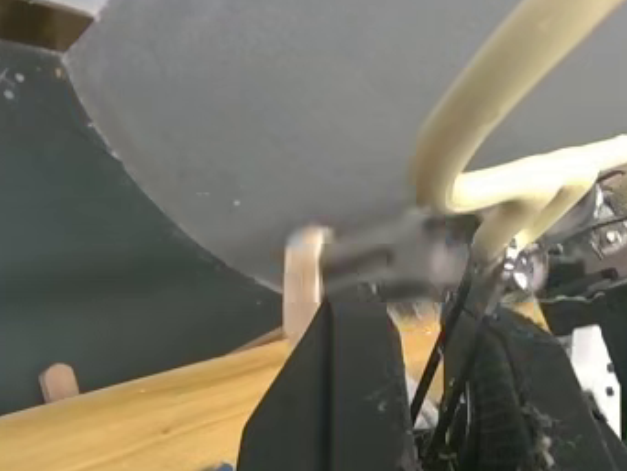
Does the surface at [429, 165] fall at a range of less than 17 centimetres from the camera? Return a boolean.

True

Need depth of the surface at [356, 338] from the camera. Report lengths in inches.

3.1 inches

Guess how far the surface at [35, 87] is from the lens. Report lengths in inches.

43.2 inches

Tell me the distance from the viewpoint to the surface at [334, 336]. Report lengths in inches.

3.1 inches

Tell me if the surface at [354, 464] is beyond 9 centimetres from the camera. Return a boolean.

False

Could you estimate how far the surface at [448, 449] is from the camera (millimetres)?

79 millimetres

